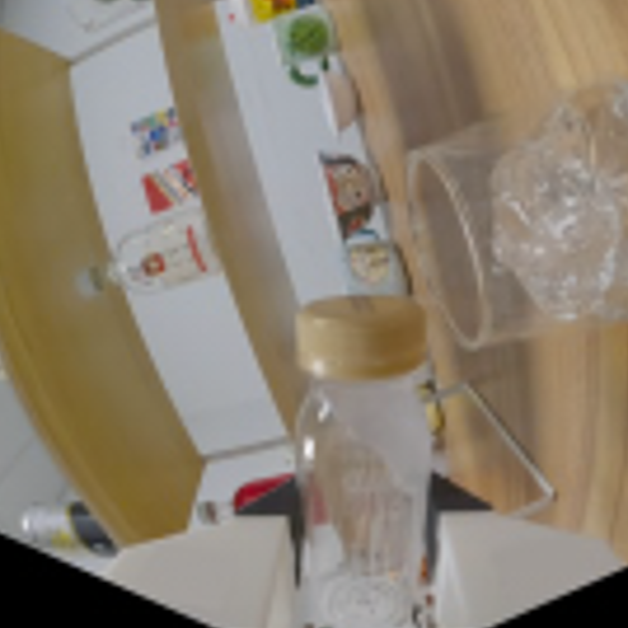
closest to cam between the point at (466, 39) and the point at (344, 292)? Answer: the point at (466, 39)
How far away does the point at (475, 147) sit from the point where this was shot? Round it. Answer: 9 cm
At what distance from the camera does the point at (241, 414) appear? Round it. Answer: 217 cm
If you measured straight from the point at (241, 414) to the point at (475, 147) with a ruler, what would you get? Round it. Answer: 221 cm
